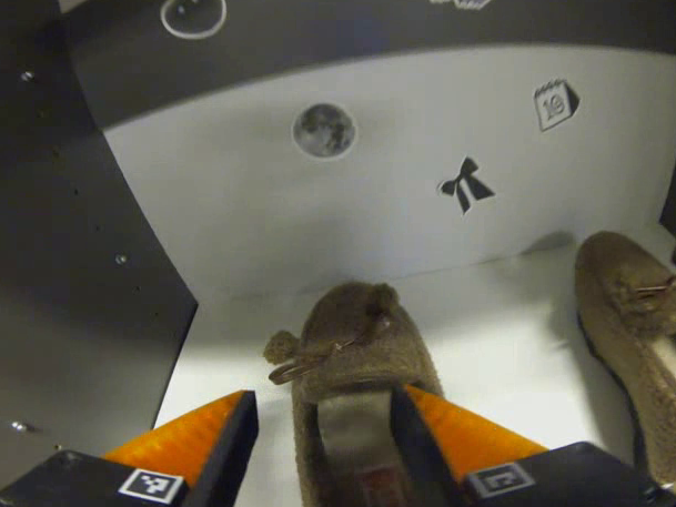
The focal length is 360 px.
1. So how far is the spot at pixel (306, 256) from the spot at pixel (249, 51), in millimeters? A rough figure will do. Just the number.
183
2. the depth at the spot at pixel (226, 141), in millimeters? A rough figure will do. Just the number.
222
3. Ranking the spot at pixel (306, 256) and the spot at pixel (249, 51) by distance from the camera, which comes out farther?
spot at pixel (306, 256)
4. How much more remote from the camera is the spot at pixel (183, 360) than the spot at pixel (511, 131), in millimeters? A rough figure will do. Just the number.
47
